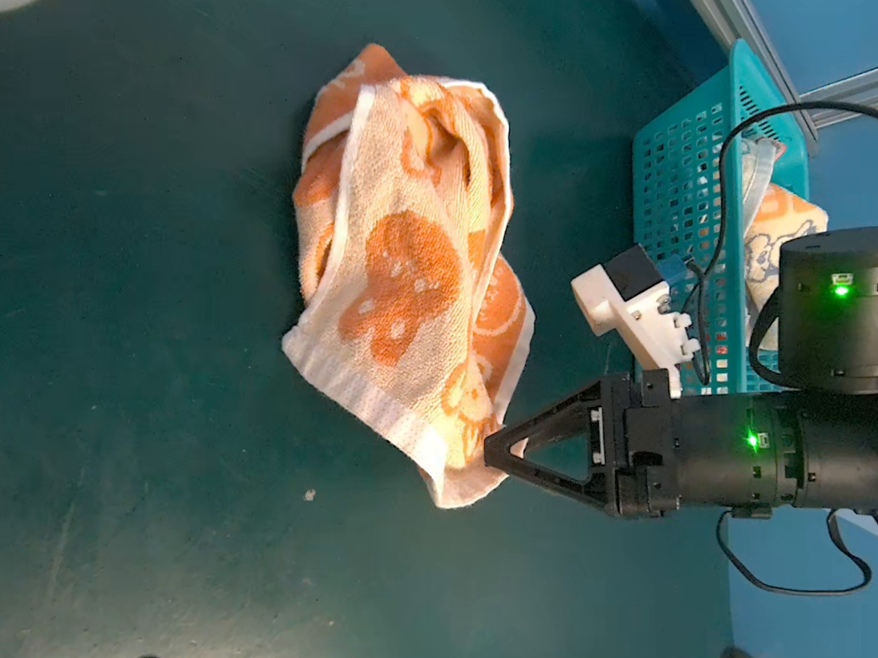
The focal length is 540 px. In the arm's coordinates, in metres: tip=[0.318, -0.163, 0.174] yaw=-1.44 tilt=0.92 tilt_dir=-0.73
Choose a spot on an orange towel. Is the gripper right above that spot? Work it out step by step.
Orange towel: pixel (405, 268)
Where the gripper would land: (138, 498)
Offset right in the image: about 0.102 m
Offset up in the image: about 0.092 m
Image right, in the arm's axes = (cos(yaw), sin(yaw)) = (cos(-1.44), sin(-1.44)) = (0.130, -0.991)
Image up, in the arm's axes = (-sin(yaw), cos(yaw)) = (0.991, 0.130)
Move = offset right * image right + offset up * image up = 0.102 * (0.130, -0.991) + 0.092 * (0.991, 0.130) = (0.104, -0.089) m
Target = tip + move = (0.318, -0.163) + (0.104, -0.089) = (0.422, -0.252) m
Distance to move = sqrt(0.104^2 + (-0.089)^2) = 0.137 m
Lined up (within 0.02 m)? 0.137 >= 0.02, so no
